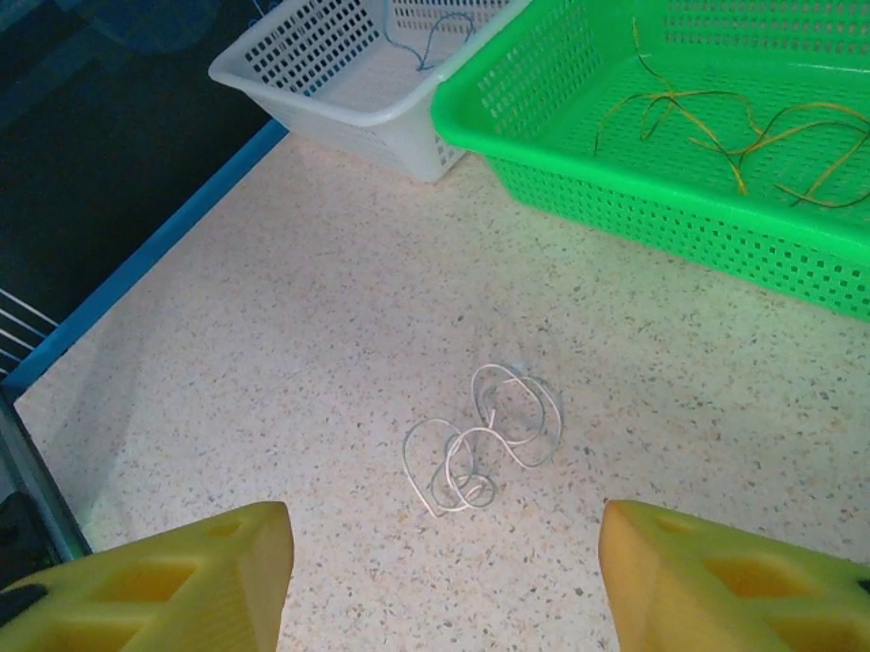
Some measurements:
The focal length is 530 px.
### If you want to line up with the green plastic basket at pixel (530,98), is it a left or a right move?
Right, no doubt.

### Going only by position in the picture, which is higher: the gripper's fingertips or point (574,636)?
In the picture, the gripper's fingertips appear higher than point (574,636).

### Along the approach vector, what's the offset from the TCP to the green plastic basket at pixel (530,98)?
16.2 in more.

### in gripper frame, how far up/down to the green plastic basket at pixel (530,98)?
Move 2.0 in up.

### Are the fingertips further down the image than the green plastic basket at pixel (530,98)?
Yes.

